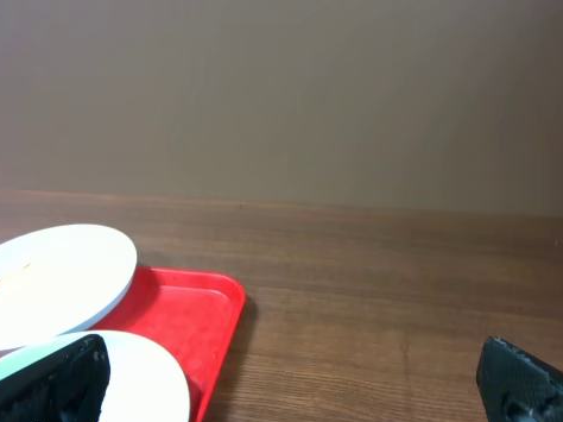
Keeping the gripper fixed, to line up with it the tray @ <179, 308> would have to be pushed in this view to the right.
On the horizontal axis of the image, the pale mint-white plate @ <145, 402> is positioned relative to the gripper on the left.
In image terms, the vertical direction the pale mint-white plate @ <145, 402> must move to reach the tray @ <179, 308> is up.
